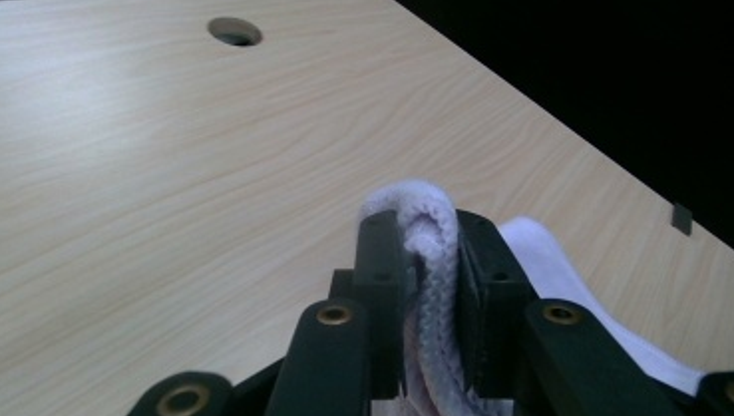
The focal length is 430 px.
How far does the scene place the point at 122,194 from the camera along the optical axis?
0.875 feet

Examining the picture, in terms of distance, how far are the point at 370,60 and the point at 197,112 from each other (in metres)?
0.20

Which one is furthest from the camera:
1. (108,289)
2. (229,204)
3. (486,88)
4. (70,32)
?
(486,88)

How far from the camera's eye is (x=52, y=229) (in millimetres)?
240

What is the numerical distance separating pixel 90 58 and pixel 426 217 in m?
0.34

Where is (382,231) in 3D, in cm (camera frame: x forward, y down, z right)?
(9.7, 0.5, 0.4)

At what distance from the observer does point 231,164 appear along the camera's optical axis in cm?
30.8

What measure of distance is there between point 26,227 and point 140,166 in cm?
7.1

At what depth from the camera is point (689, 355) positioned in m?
0.32

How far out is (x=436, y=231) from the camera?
9.8 cm

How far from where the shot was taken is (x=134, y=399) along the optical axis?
0.652ft

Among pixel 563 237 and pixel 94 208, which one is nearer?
pixel 94 208

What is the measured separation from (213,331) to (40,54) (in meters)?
0.25

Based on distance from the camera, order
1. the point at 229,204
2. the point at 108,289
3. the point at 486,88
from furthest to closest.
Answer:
the point at 486,88 → the point at 229,204 → the point at 108,289

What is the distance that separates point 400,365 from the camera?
0.08 meters

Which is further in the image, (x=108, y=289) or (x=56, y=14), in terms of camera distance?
(x=56, y=14)

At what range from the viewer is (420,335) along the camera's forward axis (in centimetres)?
9.3

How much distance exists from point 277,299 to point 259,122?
0.510 feet

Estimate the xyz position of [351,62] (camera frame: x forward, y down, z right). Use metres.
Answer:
(0.441, -0.147, -0.016)

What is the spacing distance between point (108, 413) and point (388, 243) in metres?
0.18

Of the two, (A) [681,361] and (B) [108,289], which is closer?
(B) [108,289]

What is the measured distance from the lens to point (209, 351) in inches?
8.73

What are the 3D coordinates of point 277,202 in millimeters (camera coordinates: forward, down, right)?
(297, -4, -61)
